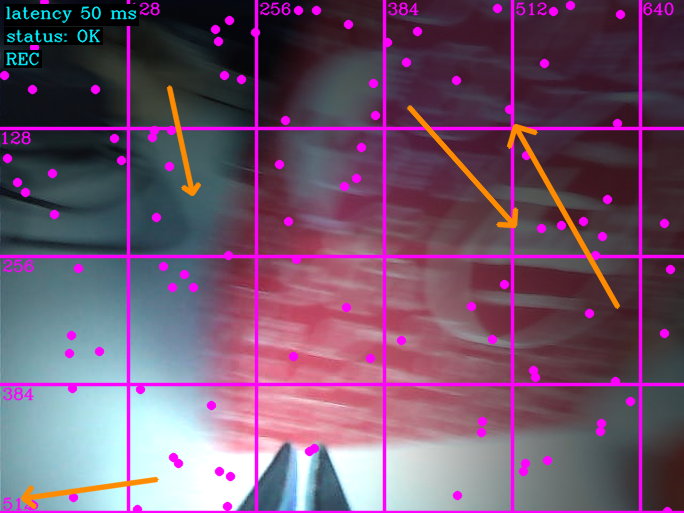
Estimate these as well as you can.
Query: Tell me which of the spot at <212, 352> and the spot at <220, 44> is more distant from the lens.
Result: spot at <220, 44>
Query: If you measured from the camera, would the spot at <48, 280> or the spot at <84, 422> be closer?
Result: spot at <84, 422>
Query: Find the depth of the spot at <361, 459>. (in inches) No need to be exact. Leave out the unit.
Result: 9
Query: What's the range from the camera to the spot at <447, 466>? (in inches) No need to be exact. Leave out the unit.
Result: 10
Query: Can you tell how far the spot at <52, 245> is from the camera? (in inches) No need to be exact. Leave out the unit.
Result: 11
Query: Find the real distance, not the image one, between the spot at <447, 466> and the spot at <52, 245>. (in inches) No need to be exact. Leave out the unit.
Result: 10
